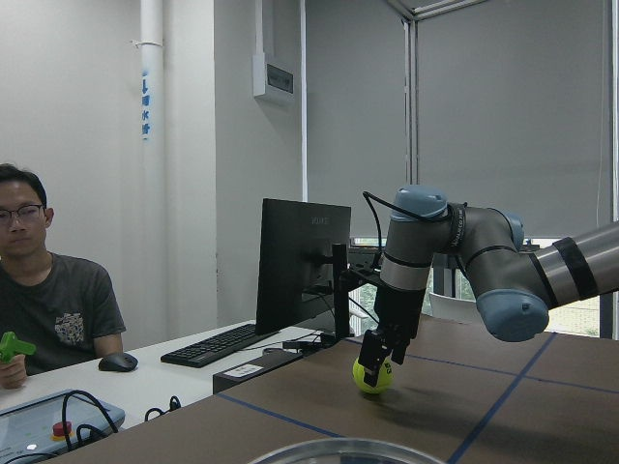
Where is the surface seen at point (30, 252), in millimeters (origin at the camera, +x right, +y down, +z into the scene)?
(-766, 52, 1230)

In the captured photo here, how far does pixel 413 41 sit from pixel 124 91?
1.764 meters

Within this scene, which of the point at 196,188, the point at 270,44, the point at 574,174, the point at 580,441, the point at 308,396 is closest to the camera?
the point at 580,441

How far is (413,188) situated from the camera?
627mm

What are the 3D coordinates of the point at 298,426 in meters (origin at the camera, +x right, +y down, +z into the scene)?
(-0.016, 0.273, 0.636)

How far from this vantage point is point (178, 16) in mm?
2474

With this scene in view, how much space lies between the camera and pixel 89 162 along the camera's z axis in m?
2.405

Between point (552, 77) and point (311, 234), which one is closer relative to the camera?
point (311, 234)

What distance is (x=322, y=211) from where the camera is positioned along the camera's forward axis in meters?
1.269

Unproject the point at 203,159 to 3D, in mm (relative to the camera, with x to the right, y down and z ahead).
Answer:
(-570, -399, 2417)

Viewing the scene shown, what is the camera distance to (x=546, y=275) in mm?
539

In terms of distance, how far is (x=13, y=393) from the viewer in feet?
3.400

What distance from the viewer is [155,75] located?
8.143ft

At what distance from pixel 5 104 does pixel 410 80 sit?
6.154 ft

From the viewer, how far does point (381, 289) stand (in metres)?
0.680

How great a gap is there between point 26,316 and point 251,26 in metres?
2.006

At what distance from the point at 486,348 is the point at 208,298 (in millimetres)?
1718

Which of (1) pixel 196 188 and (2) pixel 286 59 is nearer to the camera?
(1) pixel 196 188

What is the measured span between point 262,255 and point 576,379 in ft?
2.191

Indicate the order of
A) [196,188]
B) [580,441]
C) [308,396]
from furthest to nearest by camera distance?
1. [196,188]
2. [308,396]
3. [580,441]

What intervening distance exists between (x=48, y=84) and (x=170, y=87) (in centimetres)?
60.3

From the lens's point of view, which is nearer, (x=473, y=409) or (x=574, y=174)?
(x=473, y=409)

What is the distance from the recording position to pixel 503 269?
1.839 feet
